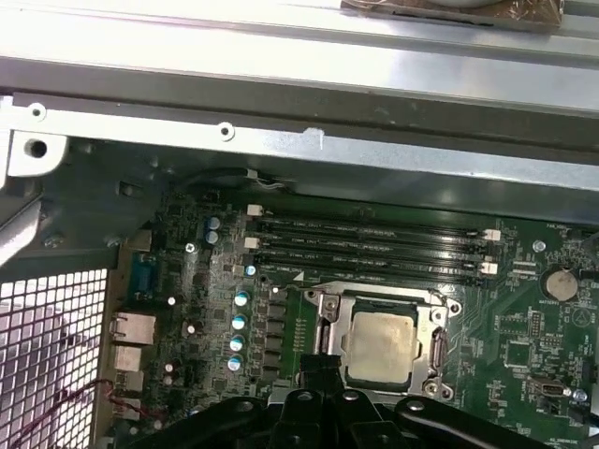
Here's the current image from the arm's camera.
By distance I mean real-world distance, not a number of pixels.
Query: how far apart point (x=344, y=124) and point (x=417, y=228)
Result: Point (x=417, y=228) lies at a distance from point (x=344, y=124) of about 6.4 inches.
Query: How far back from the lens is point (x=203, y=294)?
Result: The distance between the lens and point (x=203, y=294) is 9.6 inches.
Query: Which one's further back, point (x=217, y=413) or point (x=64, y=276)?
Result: Of point (x=217, y=413) and point (x=64, y=276), the one farther from the camera is point (x=64, y=276).
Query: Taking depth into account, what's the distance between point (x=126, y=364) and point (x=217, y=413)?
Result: A straight line from point (x=126, y=364) to point (x=217, y=413) would be 5.4 inches long.
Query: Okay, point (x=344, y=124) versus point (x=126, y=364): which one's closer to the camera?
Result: Between point (x=344, y=124) and point (x=126, y=364), the one closer to the camera is point (x=344, y=124).
